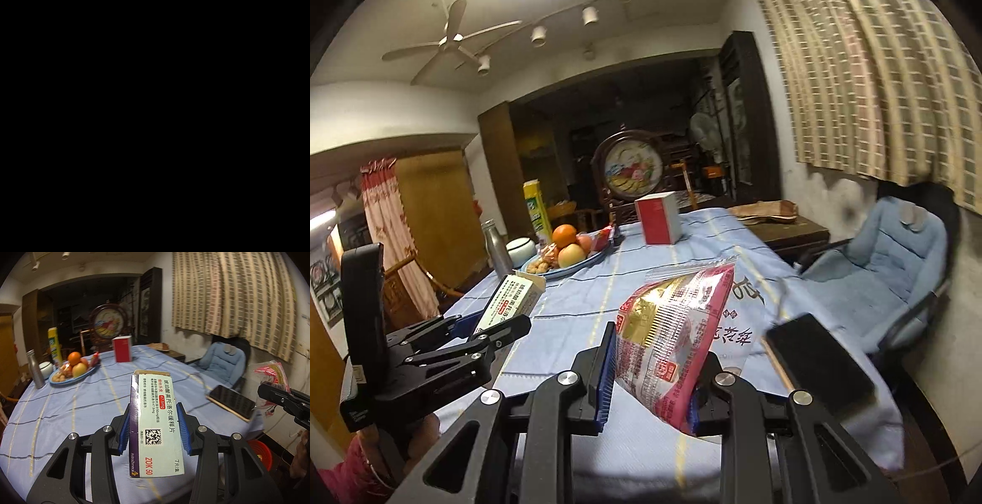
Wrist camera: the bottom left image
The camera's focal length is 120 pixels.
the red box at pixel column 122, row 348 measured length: 148 millimeters
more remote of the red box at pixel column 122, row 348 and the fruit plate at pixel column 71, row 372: The red box
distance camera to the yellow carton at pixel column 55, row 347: 538 millimeters
